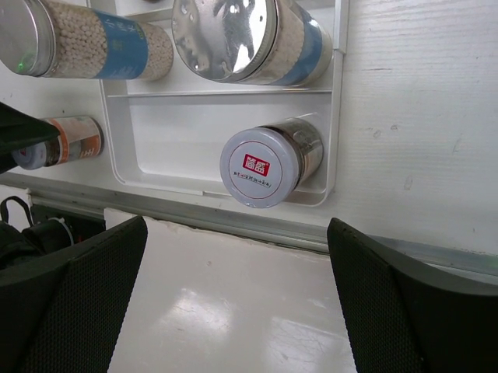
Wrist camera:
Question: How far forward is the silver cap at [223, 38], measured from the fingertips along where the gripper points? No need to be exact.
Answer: roughly 0.07 m

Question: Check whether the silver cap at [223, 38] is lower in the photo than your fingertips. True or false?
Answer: false

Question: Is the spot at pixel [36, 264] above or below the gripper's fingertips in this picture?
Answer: below

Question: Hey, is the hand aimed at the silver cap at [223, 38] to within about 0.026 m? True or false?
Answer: false

